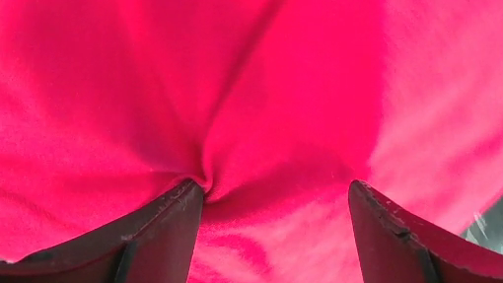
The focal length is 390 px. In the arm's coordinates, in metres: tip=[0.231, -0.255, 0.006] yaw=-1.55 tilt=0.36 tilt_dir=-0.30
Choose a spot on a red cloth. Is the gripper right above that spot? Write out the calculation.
Red cloth: at (272, 51)
Where the gripper would land: (272, 189)
Error right in the picture ≈ -0.001 m
Error up in the picture ≈ 0.054 m
Picture right, in the arm's axes = (cos(yaw), sin(yaw)) = (cos(-1.55), sin(-1.55)) = (0.021, -1.000)
Picture up, in the arm's axes = (-sin(yaw), cos(yaw)) = (1.000, 0.021)
Move = error right · picture right + error up · picture up = -0.001 · (0.021, -1.000) + 0.054 · (1.000, 0.021) = (0.054, 0.002) m
Goal = tip + move = (0.231, -0.255) + (0.054, 0.002) = (0.285, -0.253) m
Length of the move = √(0.054² + 0.002²) = 0.054 m
Lined up (within 0.02 m)? 0.054 ≥ 0.02, so no
